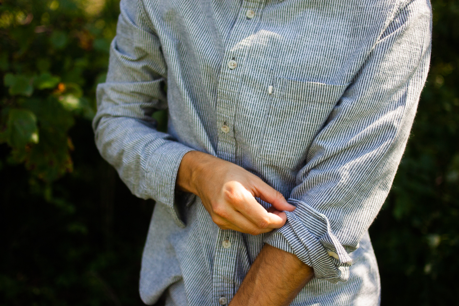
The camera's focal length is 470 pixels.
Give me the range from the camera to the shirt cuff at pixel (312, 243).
543 millimetres, roughly.
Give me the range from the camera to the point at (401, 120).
550 millimetres, roughly.
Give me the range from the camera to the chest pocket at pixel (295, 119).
586 millimetres, roughly.
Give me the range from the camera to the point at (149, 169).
640 millimetres, roughly.
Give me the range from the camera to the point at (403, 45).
549 millimetres, roughly.
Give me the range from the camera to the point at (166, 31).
653 millimetres, roughly.
